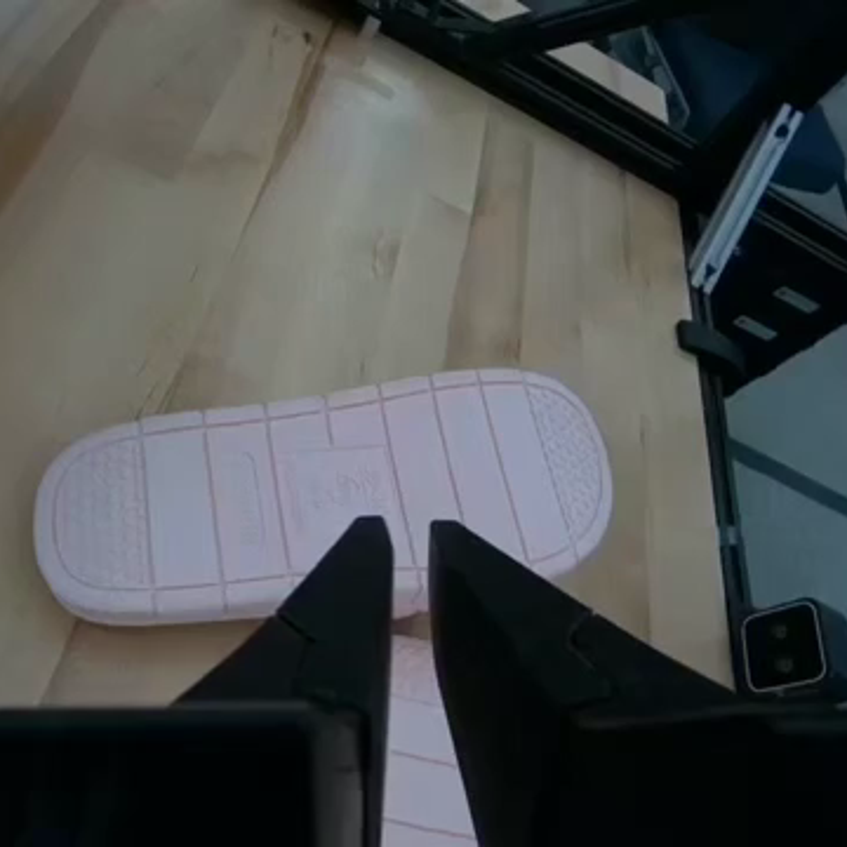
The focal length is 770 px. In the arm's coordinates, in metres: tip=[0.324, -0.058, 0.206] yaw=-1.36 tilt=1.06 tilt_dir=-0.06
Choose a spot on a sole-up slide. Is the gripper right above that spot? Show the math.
Sole-up slide: pixel (323, 495)
Going straight down, the gripper lands at: (109, 822)
Gap right in the picture ≈ 0.051 m
Gap up in the picture ≈ 0.112 m
Picture right, in the arm's axes = (cos(yaw), sin(yaw)) = (cos(-1.36), sin(-1.36)) = (0.209, -0.978)
Picture up, in the arm's axes = (-sin(yaw), cos(yaw)) = (0.978, 0.209)
Move = gap right · picture right + gap up · picture up = 0.051 · (0.209, -0.978) + 0.112 · (0.978, 0.209) = (0.120, -0.026) m
New position = tip + move = (0.324, -0.058) + (0.120, -0.026) = (0.444, -0.084) m
Distance to move = √(0.120² + (-0.026)²) = 0.123 m
Lined up (within 0.02 m)? 0.123 ≥ 0.02, so no
